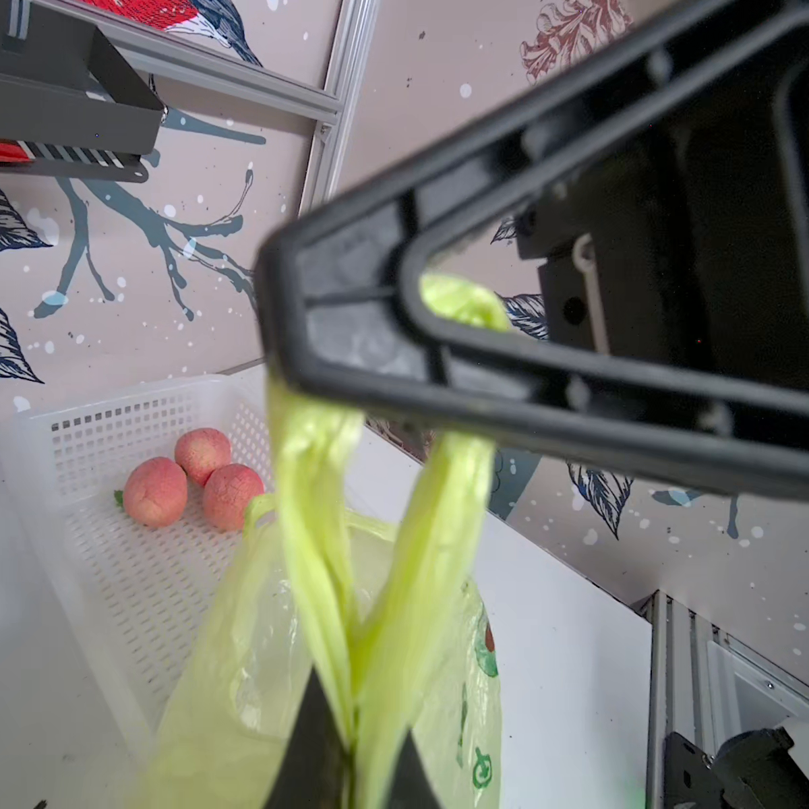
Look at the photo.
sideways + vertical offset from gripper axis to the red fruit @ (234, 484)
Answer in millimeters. left: 116 mm and down: 215 mm
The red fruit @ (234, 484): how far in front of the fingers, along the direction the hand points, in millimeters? about 337 mm
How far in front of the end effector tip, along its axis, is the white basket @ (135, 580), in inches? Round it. about 10 in
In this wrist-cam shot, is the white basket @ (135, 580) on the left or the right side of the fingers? left
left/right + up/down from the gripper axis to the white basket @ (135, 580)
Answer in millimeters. left: 199 mm and down: 261 mm
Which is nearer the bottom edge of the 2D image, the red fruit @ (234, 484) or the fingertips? the fingertips
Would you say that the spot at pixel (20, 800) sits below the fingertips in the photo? yes
